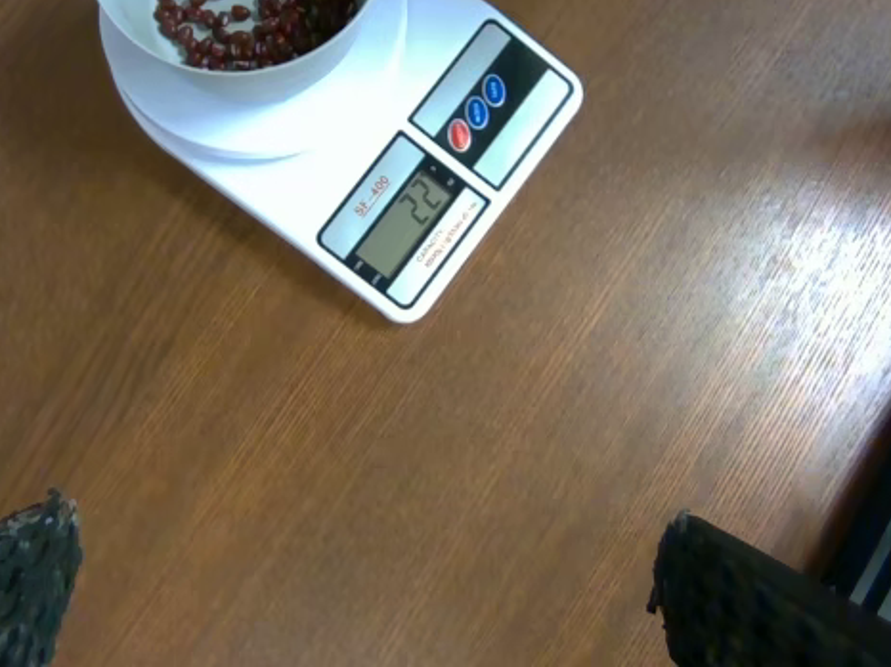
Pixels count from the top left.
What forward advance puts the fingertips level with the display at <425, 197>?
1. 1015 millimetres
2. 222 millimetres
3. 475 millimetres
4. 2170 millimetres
2
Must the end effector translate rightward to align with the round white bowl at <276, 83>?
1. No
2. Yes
1
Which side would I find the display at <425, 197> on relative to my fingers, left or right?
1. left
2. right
2
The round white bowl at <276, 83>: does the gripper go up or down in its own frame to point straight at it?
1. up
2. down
1
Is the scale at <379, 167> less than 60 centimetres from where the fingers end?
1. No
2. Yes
2
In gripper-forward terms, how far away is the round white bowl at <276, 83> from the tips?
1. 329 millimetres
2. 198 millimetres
2
